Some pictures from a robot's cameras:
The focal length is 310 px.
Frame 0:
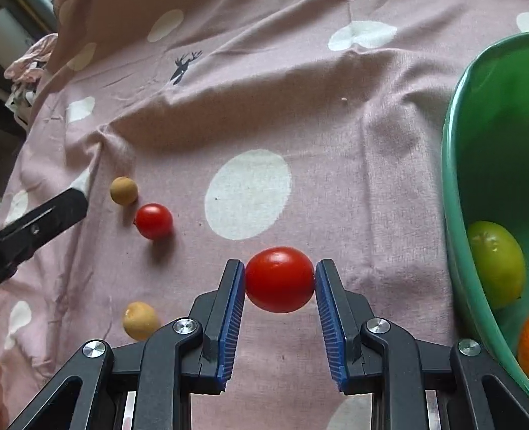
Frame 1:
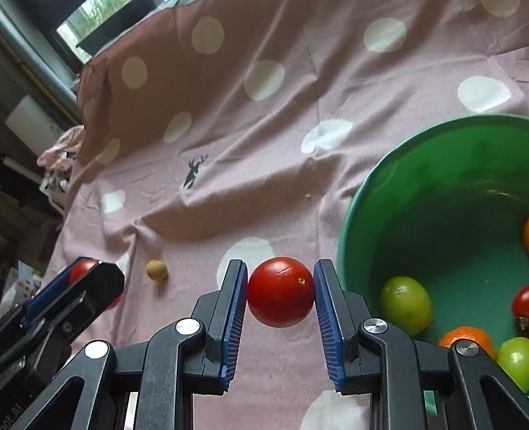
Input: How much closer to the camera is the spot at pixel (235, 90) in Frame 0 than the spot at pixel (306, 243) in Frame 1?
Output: 5.1 centimeters
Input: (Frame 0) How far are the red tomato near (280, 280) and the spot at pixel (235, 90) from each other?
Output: around 16.9 centimeters
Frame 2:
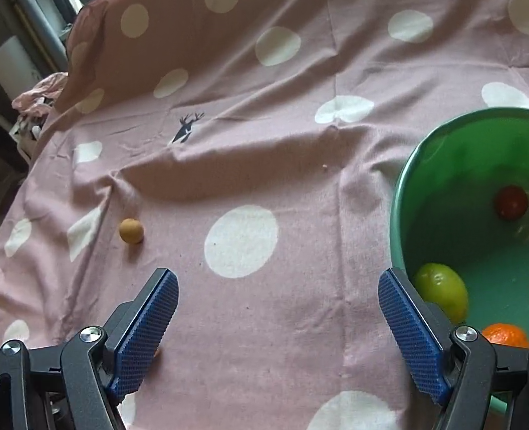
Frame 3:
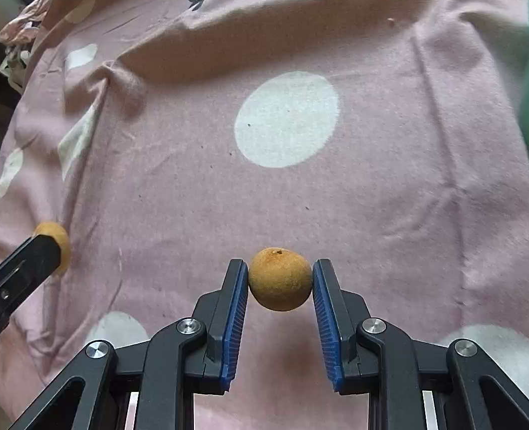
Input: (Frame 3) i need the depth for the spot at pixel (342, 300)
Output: around 9.2 centimeters
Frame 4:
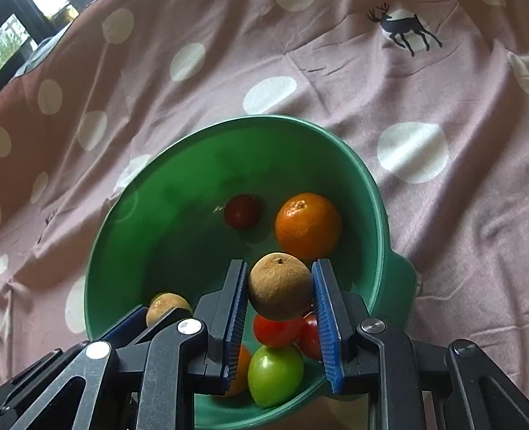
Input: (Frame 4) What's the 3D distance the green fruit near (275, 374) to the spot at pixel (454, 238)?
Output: around 14.9 centimeters
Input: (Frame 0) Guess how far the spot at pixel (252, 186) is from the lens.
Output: around 22.1 centimeters
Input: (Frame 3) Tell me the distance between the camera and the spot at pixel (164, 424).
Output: around 5.0 centimeters
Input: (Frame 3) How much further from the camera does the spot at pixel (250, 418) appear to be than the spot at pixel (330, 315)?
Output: around 4.5 centimeters
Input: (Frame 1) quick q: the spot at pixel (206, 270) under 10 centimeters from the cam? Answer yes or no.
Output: no
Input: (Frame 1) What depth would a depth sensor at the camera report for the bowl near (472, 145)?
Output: around 19.5 centimeters
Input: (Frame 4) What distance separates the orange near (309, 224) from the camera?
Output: around 19.6 centimeters
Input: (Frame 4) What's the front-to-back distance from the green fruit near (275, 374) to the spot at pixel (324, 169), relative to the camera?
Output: around 3.9 centimeters
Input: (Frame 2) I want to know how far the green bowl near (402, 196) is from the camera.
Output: around 15.0 centimeters
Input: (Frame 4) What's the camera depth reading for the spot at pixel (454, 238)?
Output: around 18.7 centimeters
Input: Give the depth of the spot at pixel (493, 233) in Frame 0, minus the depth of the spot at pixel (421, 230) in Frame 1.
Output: -10.9 centimeters
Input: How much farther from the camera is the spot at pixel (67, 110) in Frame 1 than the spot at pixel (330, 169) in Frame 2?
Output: 78.6 centimeters
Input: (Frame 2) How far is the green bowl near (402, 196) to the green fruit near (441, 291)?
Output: around 6.4 centimeters
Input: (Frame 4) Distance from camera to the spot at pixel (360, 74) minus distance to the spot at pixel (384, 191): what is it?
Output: around 8.1 centimeters
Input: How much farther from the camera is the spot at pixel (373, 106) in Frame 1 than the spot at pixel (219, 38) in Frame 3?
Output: 13.7 centimeters
